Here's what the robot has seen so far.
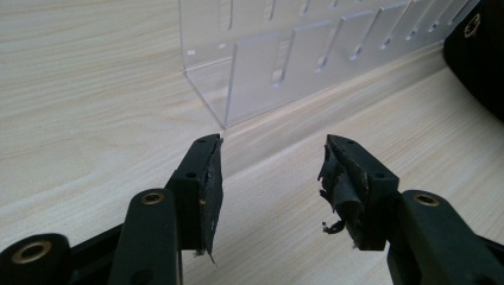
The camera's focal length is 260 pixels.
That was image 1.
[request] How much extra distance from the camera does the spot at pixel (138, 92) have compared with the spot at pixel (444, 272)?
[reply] 15.0cm
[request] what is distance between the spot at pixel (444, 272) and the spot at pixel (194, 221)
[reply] 6.0cm
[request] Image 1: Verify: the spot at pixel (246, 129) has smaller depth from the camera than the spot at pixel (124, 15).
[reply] yes
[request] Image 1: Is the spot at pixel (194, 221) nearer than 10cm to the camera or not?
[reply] yes
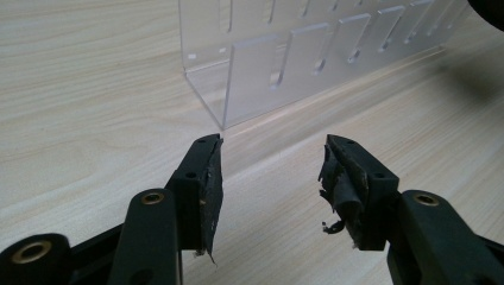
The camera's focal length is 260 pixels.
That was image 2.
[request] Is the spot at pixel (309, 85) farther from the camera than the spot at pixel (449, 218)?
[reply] yes
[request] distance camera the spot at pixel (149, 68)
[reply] 21.6cm
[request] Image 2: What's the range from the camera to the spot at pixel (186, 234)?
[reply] 7.8cm
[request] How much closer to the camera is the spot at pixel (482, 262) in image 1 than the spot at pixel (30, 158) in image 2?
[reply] 10.8cm
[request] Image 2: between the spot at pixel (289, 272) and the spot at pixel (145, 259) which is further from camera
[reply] the spot at pixel (289, 272)
